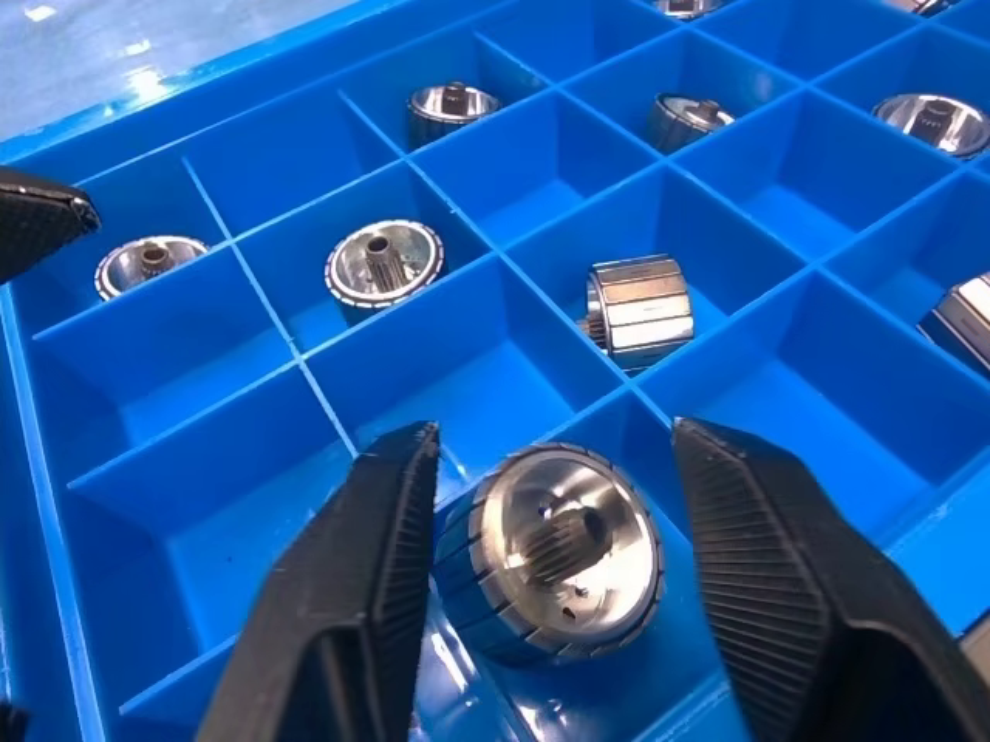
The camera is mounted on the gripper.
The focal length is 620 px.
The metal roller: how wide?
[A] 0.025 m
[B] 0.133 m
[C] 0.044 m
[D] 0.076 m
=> C
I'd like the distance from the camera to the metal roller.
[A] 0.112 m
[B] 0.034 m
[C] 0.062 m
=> A
